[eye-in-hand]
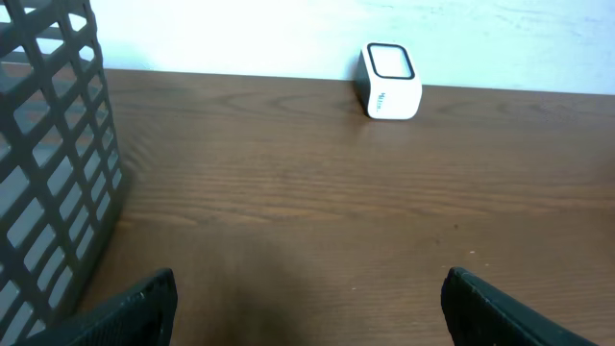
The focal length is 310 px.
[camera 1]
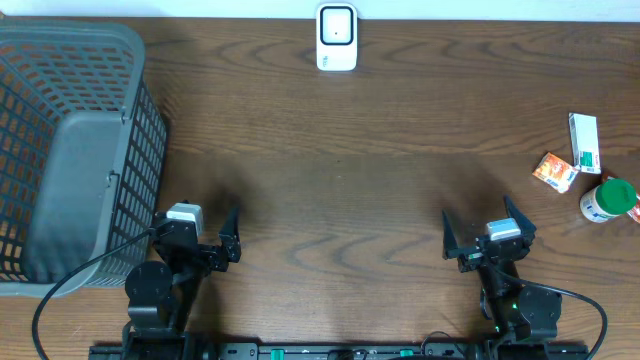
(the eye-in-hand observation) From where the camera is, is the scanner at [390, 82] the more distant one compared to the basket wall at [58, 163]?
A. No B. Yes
B
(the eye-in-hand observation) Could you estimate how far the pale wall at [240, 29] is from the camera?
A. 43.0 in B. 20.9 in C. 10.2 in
B
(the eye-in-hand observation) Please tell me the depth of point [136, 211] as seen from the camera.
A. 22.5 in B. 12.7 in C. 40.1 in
B
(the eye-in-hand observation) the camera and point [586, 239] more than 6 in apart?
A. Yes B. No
A
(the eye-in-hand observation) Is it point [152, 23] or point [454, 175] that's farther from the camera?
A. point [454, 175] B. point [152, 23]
B
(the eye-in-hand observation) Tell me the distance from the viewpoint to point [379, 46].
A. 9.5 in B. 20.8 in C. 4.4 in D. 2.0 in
B
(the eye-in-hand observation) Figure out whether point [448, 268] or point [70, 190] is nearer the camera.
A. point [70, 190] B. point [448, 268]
A
